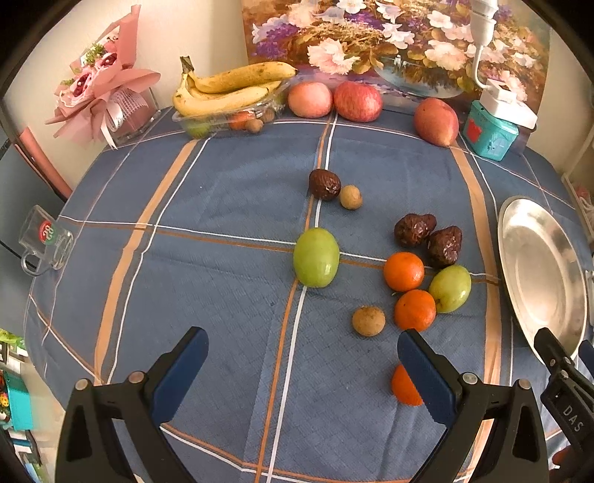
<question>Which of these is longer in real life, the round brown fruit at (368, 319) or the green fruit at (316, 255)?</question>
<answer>The green fruit.</answer>
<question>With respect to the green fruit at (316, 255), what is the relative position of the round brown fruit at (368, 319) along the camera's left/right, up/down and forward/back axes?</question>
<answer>3.9 cm right, 4.9 cm down, 1.4 cm back.</answer>
